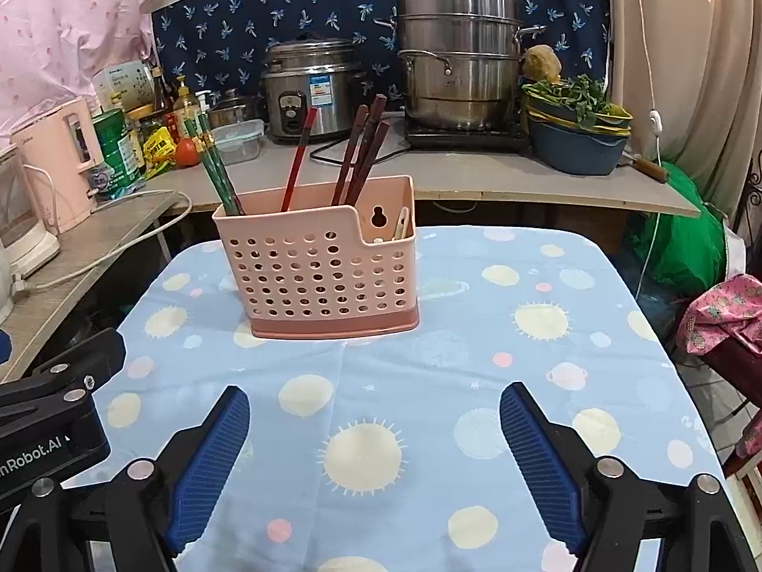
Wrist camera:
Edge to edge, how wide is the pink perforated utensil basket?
18.0 cm

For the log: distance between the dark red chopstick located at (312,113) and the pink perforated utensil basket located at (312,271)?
15.0 cm

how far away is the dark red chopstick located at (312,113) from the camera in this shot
32.7 cm

